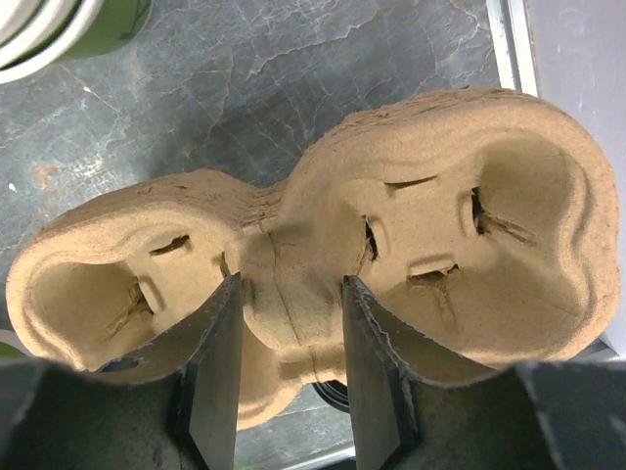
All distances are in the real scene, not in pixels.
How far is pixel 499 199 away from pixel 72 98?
216 mm

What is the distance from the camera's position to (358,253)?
0.17 m

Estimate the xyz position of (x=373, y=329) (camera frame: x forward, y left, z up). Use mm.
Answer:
(95, -13, -21)

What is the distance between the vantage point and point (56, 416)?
0.04 metres

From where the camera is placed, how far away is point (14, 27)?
9.1 cm

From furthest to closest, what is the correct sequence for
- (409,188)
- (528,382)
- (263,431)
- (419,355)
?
1. (263,431)
2. (409,188)
3. (419,355)
4. (528,382)

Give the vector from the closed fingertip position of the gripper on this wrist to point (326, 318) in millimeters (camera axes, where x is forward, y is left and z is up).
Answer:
(1, -11, -12)

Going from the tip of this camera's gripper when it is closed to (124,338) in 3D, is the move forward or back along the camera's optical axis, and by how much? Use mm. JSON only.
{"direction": "forward", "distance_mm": 34}

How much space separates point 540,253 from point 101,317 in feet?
0.57

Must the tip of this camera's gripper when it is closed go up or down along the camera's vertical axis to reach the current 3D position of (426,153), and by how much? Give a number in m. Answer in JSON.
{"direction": "up", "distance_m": 0.044}

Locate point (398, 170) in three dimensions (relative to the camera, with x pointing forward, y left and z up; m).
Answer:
(0.142, -0.029, 0.021)

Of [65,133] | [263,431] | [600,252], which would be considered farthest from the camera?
[263,431]

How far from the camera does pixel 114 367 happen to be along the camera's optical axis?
0.07 metres

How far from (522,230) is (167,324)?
0.505 feet

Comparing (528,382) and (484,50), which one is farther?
(484,50)

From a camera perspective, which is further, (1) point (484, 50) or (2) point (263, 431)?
(2) point (263, 431)

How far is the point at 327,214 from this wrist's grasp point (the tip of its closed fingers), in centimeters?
2.7

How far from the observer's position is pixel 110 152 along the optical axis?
23.3 centimetres

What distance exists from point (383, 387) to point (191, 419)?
32 mm

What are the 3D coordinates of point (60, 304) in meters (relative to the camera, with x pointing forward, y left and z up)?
(0.161, 0.099, -0.027)

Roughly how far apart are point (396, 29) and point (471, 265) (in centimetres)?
13.4

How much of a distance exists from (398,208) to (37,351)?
0.15 m

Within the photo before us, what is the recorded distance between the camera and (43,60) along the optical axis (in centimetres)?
11.7

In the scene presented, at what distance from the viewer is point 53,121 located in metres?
0.22

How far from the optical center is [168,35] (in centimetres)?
21.6

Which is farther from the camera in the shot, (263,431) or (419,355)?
(263,431)

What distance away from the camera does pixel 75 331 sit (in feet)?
0.55
